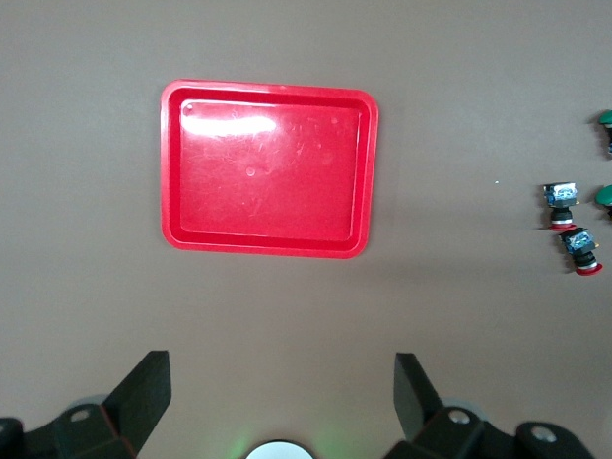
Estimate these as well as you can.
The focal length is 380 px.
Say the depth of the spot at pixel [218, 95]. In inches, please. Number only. 23.1
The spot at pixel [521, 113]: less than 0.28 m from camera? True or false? False.
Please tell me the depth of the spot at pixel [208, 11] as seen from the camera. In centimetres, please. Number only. 57.8
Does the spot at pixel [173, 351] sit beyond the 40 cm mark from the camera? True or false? True.
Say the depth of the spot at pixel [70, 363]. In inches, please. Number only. 26.9
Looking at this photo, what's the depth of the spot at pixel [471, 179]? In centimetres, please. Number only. 63.2
